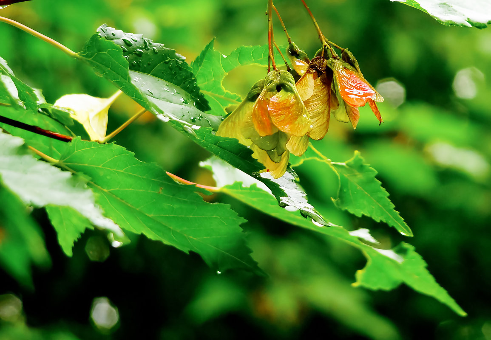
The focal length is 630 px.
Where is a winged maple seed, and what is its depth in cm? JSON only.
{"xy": [270, 122], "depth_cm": 15.3}
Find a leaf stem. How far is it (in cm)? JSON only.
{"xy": [192, 183], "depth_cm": 17.7}
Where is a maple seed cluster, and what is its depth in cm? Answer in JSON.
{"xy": [299, 105], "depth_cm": 15.1}
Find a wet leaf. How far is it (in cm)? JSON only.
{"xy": [173, 114], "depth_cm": 15.7}
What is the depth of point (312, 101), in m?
0.16
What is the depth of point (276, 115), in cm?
15.0
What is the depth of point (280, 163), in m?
0.16
